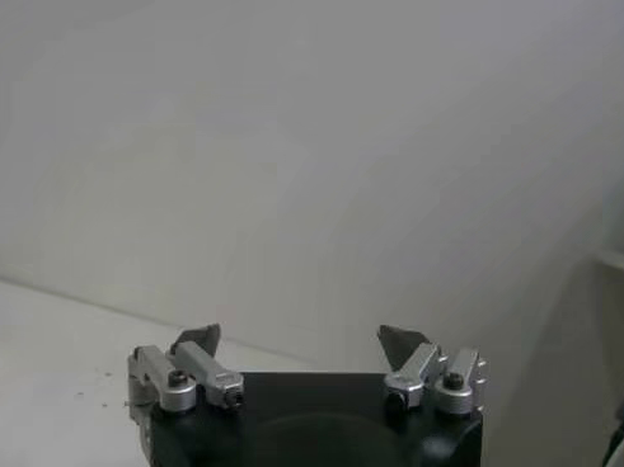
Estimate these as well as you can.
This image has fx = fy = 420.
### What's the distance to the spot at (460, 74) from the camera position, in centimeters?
54.8

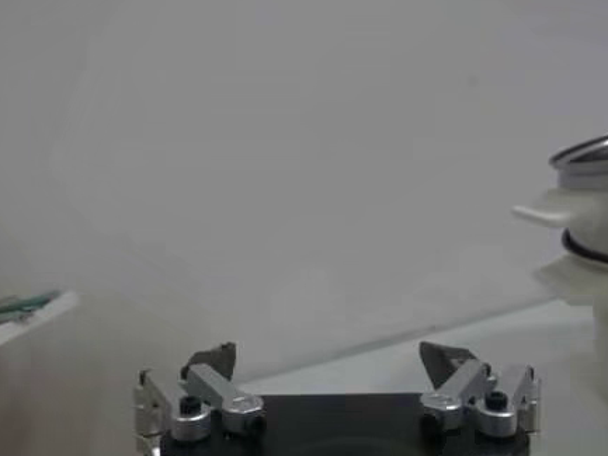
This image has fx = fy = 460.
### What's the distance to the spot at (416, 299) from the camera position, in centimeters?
66.3

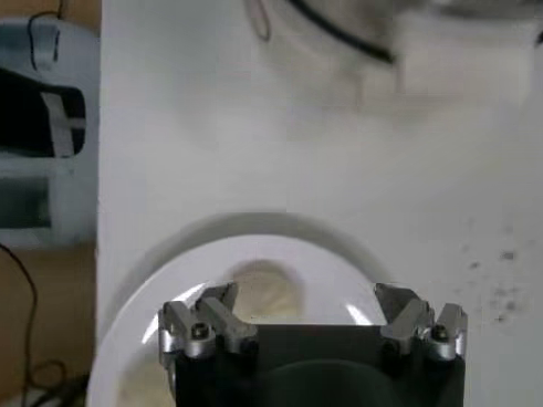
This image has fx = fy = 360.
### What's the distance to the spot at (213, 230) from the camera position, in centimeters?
38.5

